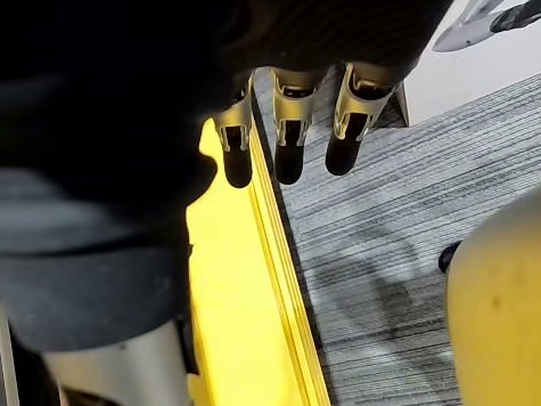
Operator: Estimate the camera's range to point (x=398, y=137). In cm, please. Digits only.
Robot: 54.9
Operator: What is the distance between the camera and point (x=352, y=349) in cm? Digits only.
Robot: 54.0
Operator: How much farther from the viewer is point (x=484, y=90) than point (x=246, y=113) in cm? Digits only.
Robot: 36.2
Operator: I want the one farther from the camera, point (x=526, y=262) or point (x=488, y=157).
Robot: point (x=488, y=157)
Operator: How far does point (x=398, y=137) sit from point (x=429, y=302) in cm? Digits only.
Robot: 25.6
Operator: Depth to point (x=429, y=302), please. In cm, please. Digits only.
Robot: 50.4
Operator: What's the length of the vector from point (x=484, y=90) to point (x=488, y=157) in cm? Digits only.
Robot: 9.2
